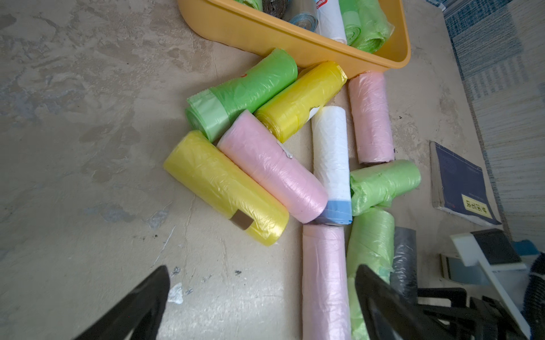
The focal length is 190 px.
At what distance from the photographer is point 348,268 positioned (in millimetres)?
239

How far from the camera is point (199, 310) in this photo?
0.186 metres

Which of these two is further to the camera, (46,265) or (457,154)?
(457,154)

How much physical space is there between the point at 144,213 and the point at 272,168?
5.13 inches

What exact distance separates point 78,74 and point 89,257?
0.158m

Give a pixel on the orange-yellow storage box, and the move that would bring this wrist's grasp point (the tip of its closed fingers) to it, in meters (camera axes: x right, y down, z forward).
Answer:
[295, 44], offset (0.038, -0.186, 0.134)

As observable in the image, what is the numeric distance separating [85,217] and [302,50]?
28.1 cm

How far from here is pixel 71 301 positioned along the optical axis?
0.153 metres

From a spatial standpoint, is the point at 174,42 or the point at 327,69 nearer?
the point at 174,42

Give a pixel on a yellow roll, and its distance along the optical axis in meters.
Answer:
(224, 188), 0.173 meters

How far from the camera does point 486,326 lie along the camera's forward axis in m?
0.192

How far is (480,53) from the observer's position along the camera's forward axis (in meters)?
0.525

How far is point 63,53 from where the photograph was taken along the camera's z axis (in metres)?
0.177

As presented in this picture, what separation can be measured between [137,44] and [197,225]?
0.639 feet

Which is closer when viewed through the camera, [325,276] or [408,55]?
[325,276]

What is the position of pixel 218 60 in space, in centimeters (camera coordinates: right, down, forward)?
(-5.8, -12.5, 24.3)

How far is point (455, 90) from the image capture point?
49.0 centimetres

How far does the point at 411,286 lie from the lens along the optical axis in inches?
9.97

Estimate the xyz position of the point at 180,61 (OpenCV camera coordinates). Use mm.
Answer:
(-97, -115, 224)
